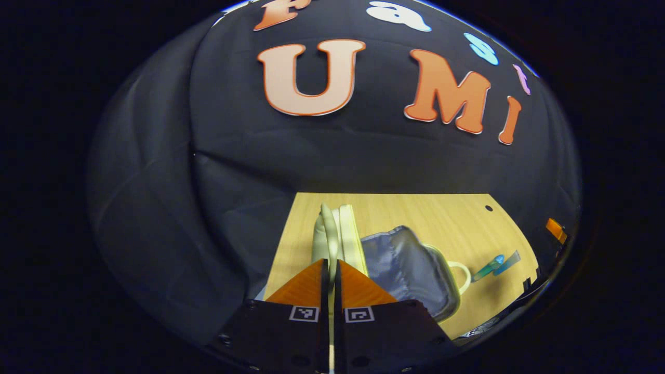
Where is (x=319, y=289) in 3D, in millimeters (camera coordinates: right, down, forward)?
(-8, 76, 94)

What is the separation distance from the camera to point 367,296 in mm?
85

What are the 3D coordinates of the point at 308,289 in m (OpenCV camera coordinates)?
(-0.015, 0.077, 0.093)

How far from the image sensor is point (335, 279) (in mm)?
109

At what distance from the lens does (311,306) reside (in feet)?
0.239

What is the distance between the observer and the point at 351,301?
0.261 feet

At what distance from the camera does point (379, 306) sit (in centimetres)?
6.6

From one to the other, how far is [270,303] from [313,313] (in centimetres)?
2.6

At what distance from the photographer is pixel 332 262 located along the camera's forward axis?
5.25 inches

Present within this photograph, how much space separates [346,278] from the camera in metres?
0.110

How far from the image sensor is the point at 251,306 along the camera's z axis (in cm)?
6.0

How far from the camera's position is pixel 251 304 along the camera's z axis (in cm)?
6.3

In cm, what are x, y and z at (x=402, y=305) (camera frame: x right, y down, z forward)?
(3.9, 7.2, 6.3)
